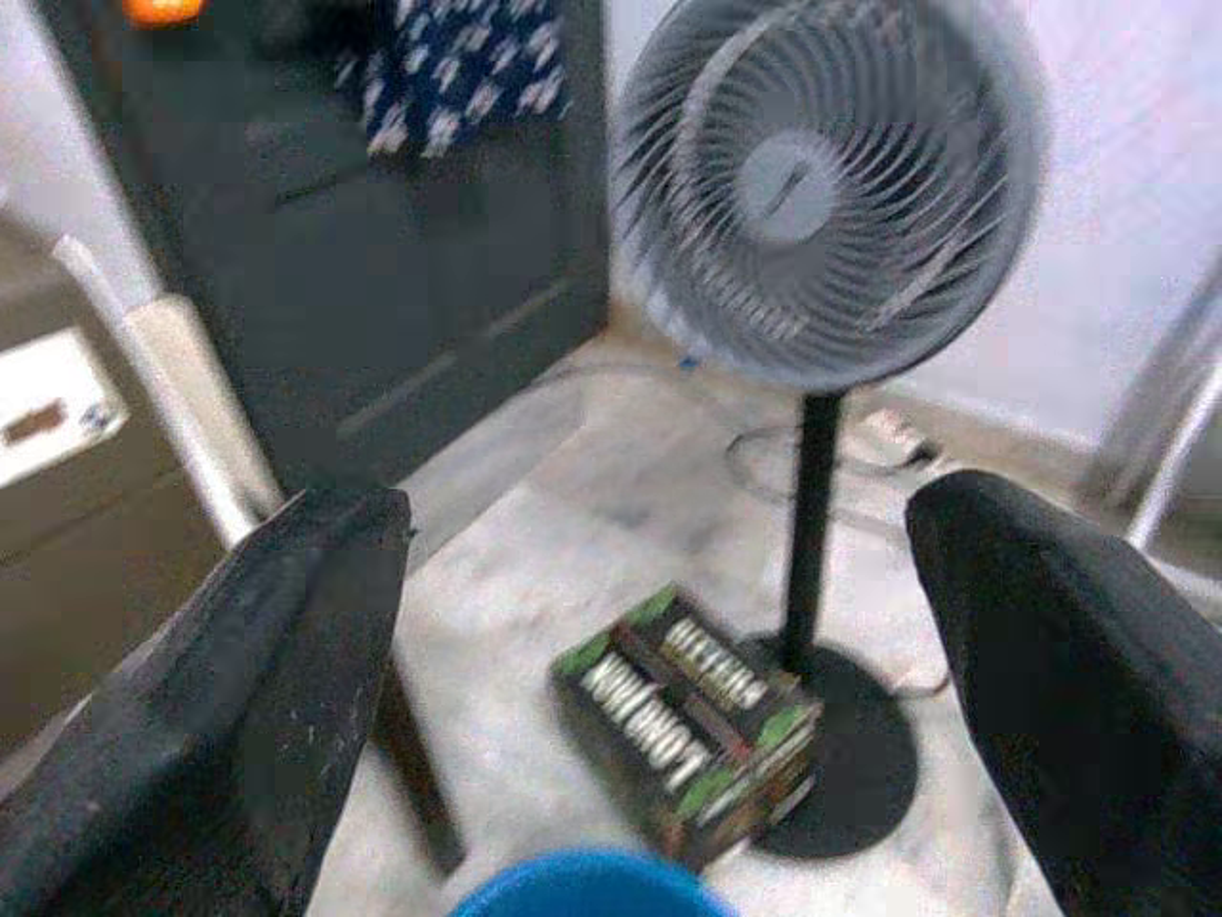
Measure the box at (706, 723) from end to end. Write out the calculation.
True size ≈ 25.9 cm
Edge pixels: (634, 608), (771, 827)
Apparent size = sqrt((771 - 634)^2 + (827 - 608)^2) = 258 px
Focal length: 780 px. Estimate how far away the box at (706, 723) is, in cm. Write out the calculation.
Depth = focal length * true size / apparent size = 780 * 25.9 / 258 = 78.3 cm
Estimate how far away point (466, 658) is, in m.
0.995
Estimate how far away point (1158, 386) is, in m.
1.074
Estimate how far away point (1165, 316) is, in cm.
102.6
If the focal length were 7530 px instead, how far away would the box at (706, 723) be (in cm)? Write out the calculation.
Depth = focal length * true size / apparent size = 7530 * 25.9 / 258 = 755.9 cm
